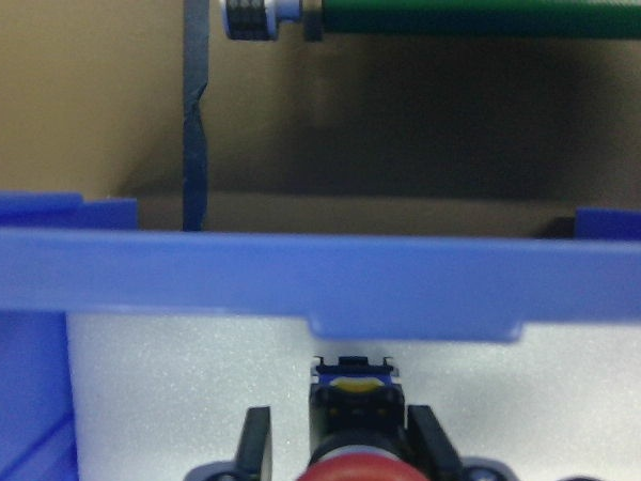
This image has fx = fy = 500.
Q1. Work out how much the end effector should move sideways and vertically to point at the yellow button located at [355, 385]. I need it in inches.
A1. 0.2 right / 0.7 up

